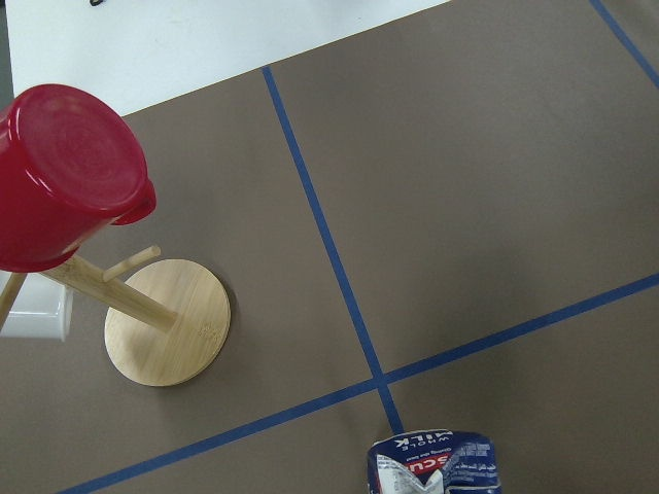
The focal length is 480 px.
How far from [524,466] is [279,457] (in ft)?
0.690

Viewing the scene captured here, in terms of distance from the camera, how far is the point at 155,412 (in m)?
0.452

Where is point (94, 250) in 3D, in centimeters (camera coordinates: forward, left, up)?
(51.9, 25.6, -0.1)

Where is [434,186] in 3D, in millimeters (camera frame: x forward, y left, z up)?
(502, -109, 66)

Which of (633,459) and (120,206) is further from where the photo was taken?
(633,459)

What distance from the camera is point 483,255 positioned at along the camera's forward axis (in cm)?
47.1

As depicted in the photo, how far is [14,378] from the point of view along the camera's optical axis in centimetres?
47.8

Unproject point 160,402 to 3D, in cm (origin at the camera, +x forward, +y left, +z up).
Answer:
(45.4, 16.1, -14.5)

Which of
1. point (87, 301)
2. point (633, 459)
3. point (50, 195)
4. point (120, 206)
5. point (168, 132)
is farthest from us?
point (168, 132)

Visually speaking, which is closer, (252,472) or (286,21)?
(252,472)

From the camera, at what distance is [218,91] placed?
57.8 centimetres

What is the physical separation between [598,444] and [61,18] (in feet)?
2.927

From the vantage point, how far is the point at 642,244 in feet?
1.501

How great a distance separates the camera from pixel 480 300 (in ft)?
1.496

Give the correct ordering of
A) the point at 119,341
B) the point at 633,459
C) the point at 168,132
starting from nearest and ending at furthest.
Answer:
the point at 633,459 < the point at 119,341 < the point at 168,132

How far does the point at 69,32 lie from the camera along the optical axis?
28.40 inches

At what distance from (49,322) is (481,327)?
36.0 cm

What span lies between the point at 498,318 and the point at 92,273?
1.138 ft

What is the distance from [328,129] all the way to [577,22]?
0.317 metres

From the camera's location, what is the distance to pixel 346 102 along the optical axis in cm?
55.1

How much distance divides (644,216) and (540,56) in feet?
0.705

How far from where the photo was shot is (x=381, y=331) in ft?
1.494

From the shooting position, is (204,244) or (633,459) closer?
(633,459)
